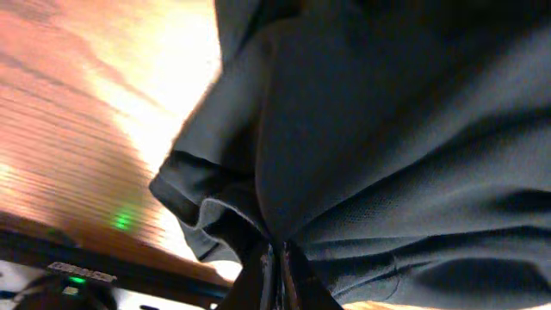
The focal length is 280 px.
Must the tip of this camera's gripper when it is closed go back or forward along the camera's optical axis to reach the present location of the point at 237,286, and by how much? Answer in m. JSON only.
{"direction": "back", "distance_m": 0.031}

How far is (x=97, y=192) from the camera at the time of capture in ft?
0.664

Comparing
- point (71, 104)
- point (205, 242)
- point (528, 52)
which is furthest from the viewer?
point (205, 242)

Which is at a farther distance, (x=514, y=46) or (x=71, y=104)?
(x=71, y=104)

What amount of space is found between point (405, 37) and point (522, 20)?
55mm

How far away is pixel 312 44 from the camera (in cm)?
15.7

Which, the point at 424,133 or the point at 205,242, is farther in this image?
the point at 205,242

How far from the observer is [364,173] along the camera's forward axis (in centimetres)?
16.8

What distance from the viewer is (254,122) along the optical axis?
0.180 metres

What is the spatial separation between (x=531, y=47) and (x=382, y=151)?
9.1 centimetres

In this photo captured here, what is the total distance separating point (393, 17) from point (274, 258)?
145mm

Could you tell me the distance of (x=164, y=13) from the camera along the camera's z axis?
156mm

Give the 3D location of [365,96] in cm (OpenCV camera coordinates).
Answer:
(5.3, -3.6, 16.7)

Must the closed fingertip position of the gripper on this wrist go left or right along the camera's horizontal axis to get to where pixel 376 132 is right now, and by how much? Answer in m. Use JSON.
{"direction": "right", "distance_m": 0.060}

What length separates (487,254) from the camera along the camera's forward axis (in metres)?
0.218

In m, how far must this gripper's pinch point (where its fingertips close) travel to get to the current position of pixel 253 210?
0.064

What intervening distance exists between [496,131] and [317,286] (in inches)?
6.50

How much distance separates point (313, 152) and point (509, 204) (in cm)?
14.4

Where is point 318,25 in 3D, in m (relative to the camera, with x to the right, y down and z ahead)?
(0.023, -0.072, 0.154)

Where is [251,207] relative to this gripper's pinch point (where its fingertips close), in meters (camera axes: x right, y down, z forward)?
(-0.014, -0.004, 0.063)

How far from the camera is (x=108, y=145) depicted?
0.616 feet

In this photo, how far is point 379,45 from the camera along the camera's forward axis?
0.160 metres

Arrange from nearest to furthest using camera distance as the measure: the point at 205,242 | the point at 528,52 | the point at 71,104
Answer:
the point at 528,52, the point at 71,104, the point at 205,242

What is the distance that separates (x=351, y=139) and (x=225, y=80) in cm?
8.5

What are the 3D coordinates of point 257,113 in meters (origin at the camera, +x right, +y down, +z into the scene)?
(-0.012, -0.027, 0.176)

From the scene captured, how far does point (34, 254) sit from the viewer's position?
20.1 cm

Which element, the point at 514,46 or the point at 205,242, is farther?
the point at 205,242
